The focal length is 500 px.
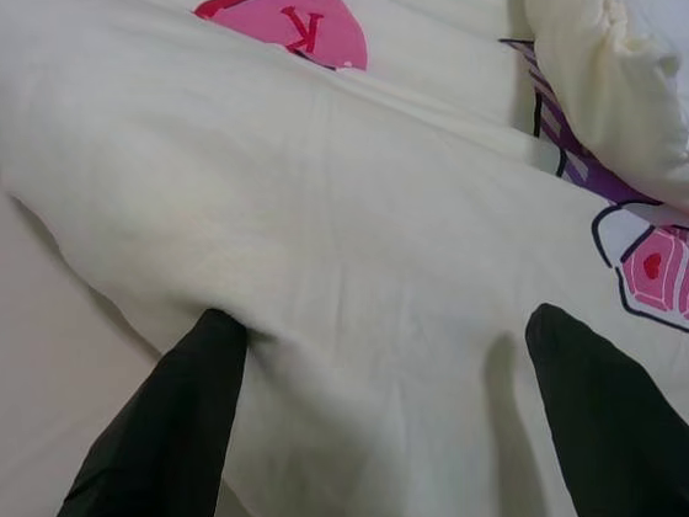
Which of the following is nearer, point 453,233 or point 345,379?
point 345,379

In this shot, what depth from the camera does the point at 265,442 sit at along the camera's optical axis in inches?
4.30

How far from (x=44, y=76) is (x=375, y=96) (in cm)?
10.9

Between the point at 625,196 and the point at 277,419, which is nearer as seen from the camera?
the point at 277,419

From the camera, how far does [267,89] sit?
0.473 feet

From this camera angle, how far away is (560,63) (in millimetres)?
196

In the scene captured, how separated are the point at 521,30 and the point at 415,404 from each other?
21.1 cm

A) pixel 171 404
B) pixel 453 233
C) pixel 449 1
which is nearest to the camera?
pixel 171 404

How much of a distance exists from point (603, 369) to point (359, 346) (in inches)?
1.91

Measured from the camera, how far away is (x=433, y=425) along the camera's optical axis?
109mm

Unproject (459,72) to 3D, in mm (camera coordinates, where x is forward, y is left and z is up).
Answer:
(214, -49, 79)

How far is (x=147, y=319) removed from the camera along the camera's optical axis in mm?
121

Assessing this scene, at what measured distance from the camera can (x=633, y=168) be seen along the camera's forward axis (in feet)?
0.59

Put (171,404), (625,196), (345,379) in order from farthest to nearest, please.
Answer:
(625,196) → (345,379) → (171,404)

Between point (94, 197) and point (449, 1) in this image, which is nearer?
point (94, 197)

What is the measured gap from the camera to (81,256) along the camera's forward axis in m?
0.13

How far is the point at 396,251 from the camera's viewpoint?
0.12 metres

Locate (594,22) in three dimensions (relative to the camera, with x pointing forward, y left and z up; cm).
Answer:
(17.5, -8.7, 8.2)

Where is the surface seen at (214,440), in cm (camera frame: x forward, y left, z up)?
(8.5, 2.2, -3.1)

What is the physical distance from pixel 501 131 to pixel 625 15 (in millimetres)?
54

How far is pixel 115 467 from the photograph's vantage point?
6.4 cm

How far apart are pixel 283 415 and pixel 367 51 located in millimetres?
160

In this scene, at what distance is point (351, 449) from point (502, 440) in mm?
37
